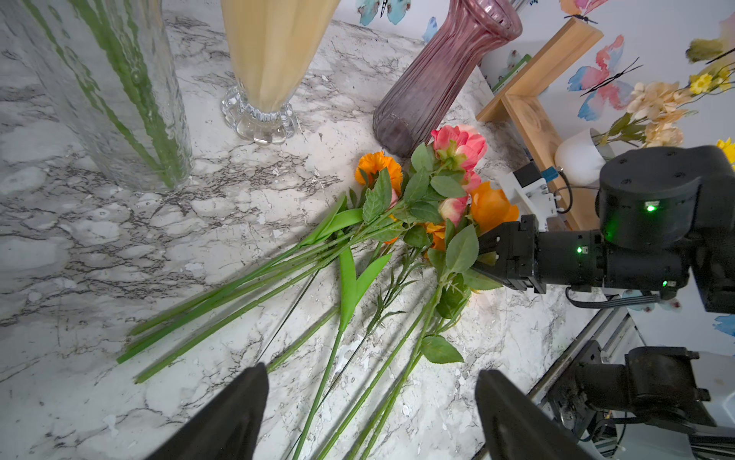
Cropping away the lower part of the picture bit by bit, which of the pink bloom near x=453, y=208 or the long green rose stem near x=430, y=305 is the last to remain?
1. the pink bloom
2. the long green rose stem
1. the pink bloom

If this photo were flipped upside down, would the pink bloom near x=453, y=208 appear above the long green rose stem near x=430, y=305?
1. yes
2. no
2. no

